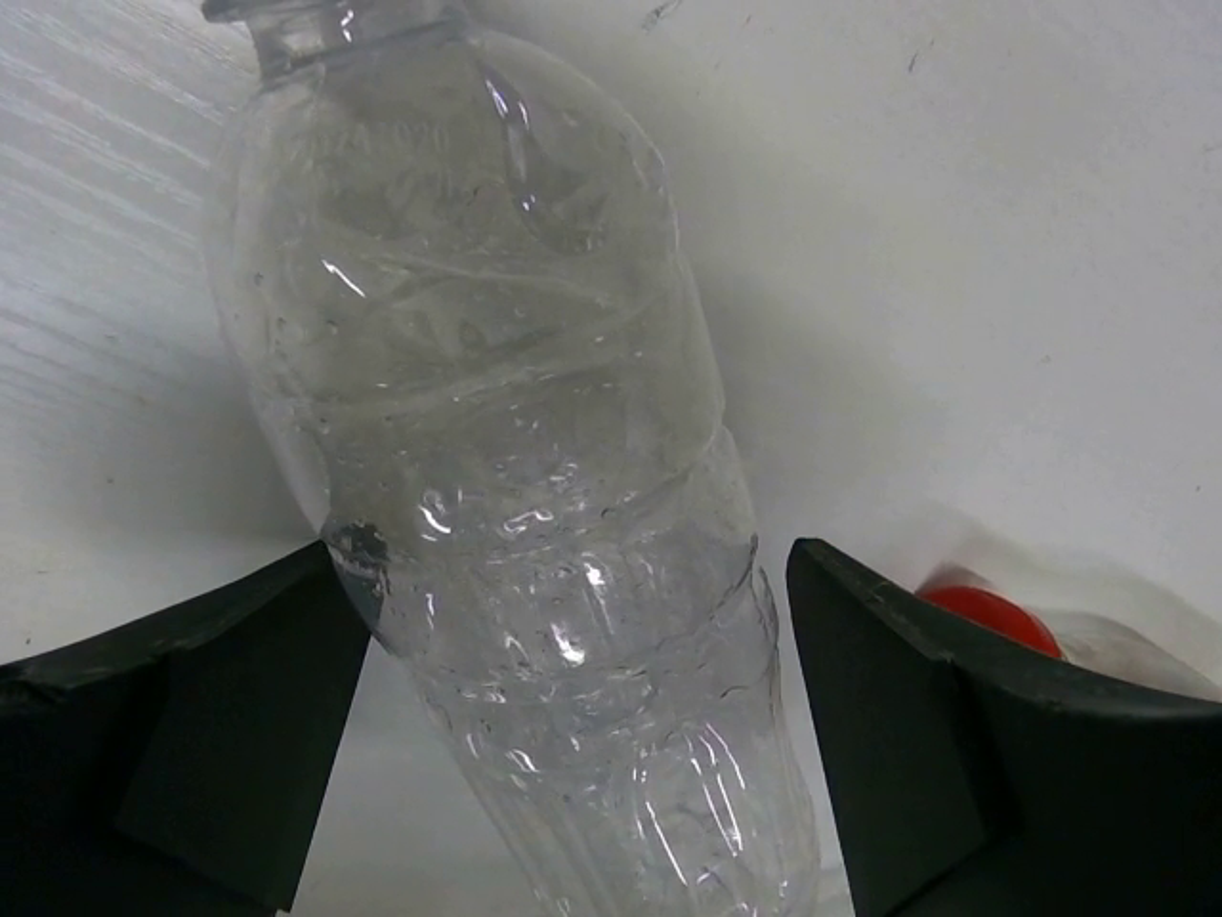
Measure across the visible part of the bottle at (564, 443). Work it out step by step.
True size ≈ 8.3 cm
Opposite edges: (305, 511), (723, 402)
Apparent size = √((723 − 305)² + (511 − 402)²) = 432 px
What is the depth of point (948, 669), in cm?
8.0
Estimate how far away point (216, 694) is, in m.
0.091
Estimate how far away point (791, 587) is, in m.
0.148
